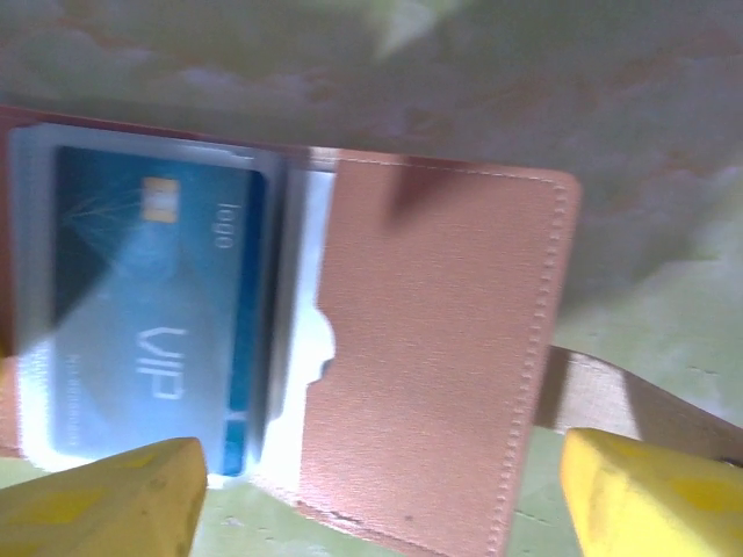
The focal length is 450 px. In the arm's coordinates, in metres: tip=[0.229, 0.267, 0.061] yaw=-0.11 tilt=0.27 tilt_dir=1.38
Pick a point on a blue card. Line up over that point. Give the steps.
Blue card: pixel (151, 302)
Spot straight below the gripper: (379, 396)
Offset right in the picture ≈ -0.059 m
Offset up in the picture ≈ 0.027 m
Picture right, in the arm's axes = (cos(yaw), sin(yaw)) = (cos(-0.11), sin(-0.11)) = (0.994, -0.110)
Picture up, in the arm's axes = (-sin(yaw), cos(yaw)) = (0.110, 0.994)
Move = offset right · picture right + offset up · picture up = -0.059 · (0.994, -0.110) + 0.027 · (0.110, 0.994) = (-0.056, 0.033) m
New position = tip + move = (0.229, 0.267) + (-0.056, 0.033) = (0.173, 0.300) m
Length of the move = √((-0.056)² + 0.033²) = 0.065 m
Lined up before the move (within 0.02 m)? 0.065 ≥ 0.02, so no
